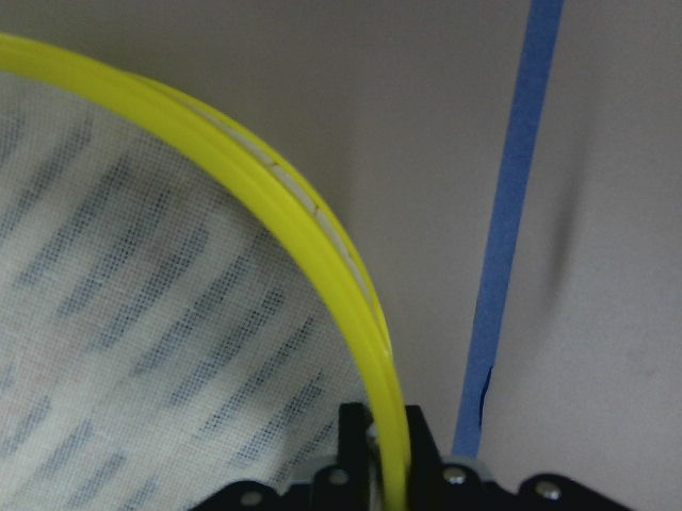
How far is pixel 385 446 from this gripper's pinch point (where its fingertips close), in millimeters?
44

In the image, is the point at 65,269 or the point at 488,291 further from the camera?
the point at 488,291

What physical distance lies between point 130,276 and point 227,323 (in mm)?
32

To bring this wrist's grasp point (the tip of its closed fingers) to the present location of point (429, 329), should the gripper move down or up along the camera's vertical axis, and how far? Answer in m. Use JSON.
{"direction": "up", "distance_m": 0.033}

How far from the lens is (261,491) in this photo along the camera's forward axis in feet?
0.348

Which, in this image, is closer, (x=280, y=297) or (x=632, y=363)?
(x=280, y=297)

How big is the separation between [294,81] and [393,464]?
4.48 inches

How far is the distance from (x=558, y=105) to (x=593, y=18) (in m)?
0.027

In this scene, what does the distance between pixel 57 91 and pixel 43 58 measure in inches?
1.38

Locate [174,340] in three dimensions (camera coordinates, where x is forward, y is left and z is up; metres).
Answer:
(0.153, 0.054, -0.027)

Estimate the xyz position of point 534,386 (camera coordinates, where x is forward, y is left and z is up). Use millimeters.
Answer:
(178, -68, -49)

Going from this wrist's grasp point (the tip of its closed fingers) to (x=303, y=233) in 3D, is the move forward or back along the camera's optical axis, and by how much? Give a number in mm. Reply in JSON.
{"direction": "back", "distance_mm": 53}

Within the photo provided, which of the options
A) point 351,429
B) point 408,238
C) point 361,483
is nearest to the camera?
point 361,483

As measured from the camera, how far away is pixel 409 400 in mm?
178

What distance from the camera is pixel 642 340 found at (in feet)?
0.573

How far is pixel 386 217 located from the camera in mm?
163

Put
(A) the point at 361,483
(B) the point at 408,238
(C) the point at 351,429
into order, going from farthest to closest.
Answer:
(B) the point at 408,238 > (C) the point at 351,429 > (A) the point at 361,483

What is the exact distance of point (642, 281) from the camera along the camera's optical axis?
170 millimetres

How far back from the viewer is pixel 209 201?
140 mm

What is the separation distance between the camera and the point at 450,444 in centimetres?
18.3

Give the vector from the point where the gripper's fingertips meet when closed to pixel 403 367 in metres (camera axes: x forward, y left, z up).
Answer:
(0.016, -0.009, 0.019)

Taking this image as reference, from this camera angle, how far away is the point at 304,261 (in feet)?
0.353

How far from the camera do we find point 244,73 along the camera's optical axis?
0.501ft

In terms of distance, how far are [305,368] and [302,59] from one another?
96mm

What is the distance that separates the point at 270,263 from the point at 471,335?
0.252 ft

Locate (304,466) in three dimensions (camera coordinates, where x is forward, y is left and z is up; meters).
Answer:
(0.120, 0.011, -0.052)

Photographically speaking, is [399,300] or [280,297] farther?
[399,300]
